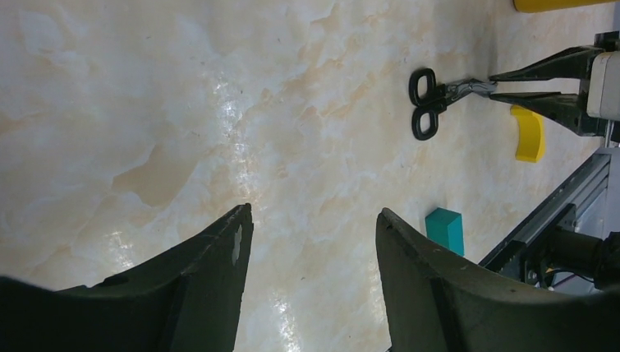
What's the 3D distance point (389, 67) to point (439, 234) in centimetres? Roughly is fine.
17

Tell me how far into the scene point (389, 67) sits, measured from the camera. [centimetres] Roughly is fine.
28

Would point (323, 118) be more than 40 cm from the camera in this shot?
no

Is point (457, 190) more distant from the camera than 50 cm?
no

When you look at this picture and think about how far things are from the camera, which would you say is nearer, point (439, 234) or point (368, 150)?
point (368, 150)

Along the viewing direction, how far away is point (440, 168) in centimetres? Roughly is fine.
35

